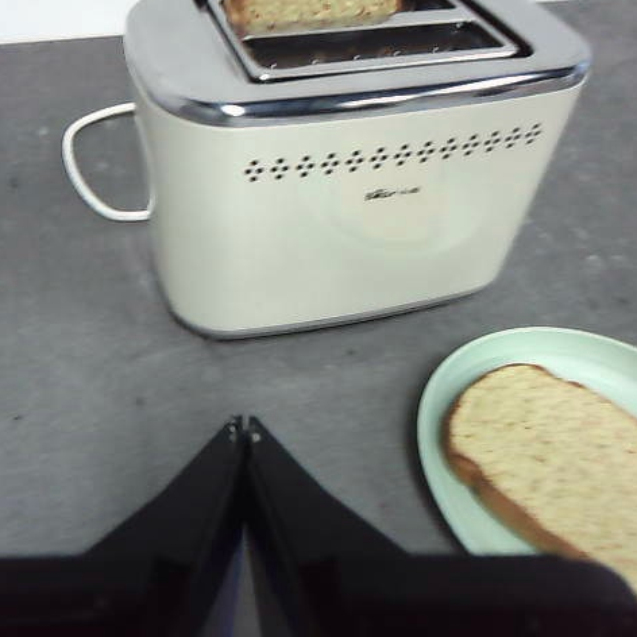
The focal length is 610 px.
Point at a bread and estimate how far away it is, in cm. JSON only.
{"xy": [255, 10], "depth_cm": 35.1}
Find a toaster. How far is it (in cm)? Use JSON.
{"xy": [346, 174], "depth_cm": 32.3}
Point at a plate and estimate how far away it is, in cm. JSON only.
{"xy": [628, 374], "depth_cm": 40.2}
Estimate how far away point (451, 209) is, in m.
0.361
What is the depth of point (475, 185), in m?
0.352
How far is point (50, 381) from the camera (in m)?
0.402
